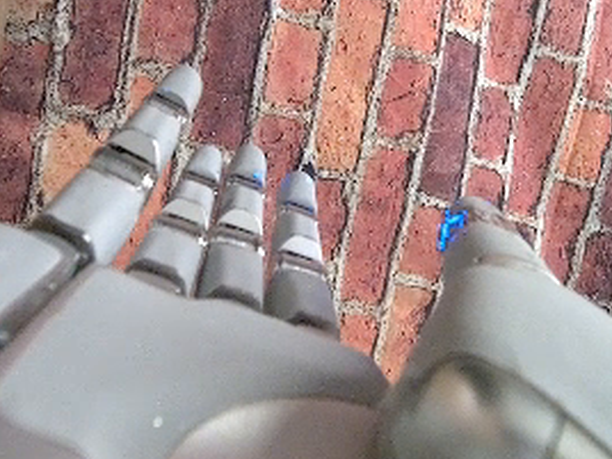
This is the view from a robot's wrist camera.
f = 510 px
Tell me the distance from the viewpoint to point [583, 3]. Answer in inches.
~25.2 in
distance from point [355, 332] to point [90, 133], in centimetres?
~37.2 cm
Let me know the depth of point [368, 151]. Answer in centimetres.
~59.5 cm
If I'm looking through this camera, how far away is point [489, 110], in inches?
~25.1 in
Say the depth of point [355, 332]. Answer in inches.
~25.0 in
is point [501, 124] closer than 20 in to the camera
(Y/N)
N
